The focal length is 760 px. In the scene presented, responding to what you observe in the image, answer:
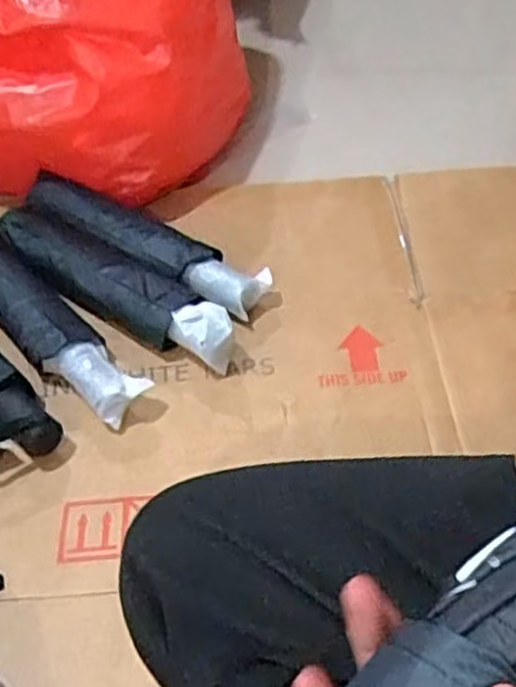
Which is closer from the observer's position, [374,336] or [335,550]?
[335,550]

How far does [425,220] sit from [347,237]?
0.284 ft

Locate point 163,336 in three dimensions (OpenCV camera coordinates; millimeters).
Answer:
(-85, -7, 684)

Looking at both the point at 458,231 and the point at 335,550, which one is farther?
the point at 458,231

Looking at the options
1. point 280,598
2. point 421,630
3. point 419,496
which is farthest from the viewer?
point 419,496

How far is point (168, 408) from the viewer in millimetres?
654

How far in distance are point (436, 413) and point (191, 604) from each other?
0.305m

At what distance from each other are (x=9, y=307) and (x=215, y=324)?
19.8cm

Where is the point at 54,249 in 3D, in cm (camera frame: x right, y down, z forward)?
(-19.2, -8.9, 71.8)

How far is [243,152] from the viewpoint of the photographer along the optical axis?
2.882ft

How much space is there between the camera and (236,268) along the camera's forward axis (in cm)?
72.9

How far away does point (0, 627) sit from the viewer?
542mm

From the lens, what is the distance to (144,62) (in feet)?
2.386

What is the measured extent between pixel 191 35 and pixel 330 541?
56.3 cm

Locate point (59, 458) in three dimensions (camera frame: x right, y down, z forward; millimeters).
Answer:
(-164, 95, 631)

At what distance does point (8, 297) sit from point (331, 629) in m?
0.452

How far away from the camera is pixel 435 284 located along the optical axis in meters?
0.734

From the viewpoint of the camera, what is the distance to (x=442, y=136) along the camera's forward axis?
92.8cm

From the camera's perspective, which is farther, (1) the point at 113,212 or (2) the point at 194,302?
(1) the point at 113,212

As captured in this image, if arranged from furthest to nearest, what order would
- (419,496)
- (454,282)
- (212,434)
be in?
(454,282) > (212,434) > (419,496)

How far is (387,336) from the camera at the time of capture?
0.692m

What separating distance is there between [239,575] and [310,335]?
32.5cm

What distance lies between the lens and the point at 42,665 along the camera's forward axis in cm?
52.5
